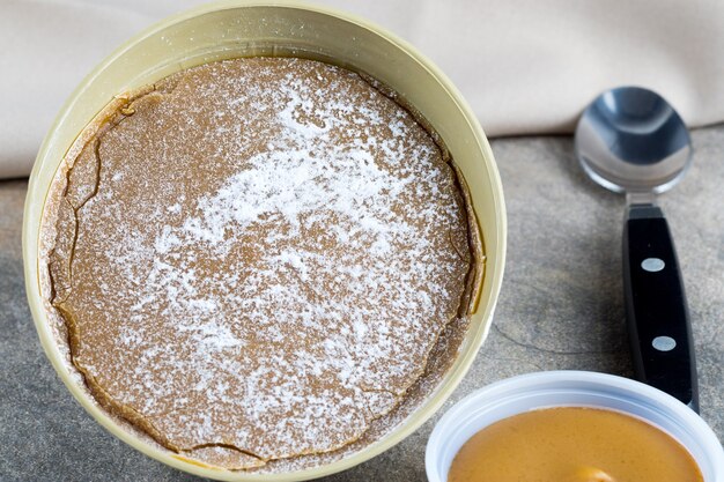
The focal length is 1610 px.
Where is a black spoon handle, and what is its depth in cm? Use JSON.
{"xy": [658, 306], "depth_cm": 48.4}
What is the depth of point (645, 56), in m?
0.555
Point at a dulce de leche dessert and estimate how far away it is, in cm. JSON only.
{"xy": [258, 259], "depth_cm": 45.2}
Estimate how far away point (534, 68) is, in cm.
55.2
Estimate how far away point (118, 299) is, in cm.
44.6
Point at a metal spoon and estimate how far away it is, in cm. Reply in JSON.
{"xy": [650, 262], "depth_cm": 49.5}
